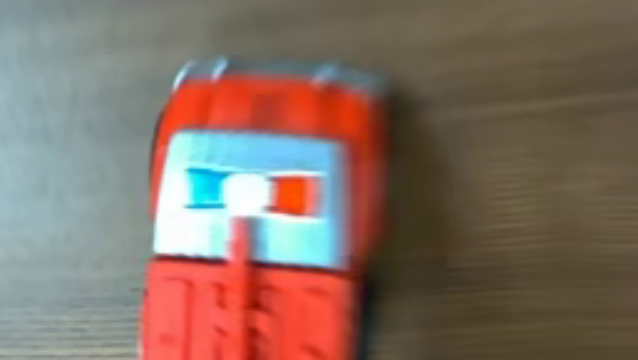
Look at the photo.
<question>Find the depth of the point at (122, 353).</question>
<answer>24.3 centimeters</answer>
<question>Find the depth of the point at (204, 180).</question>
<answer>17.7 centimeters</answer>
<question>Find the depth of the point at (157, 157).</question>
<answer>18.5 centimeters</answer>
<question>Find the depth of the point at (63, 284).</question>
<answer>24.3 centimeters</answer>
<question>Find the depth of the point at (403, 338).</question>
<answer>24.0 centimeters</answer>
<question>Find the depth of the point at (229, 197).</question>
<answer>17.5 centimeters</answer>
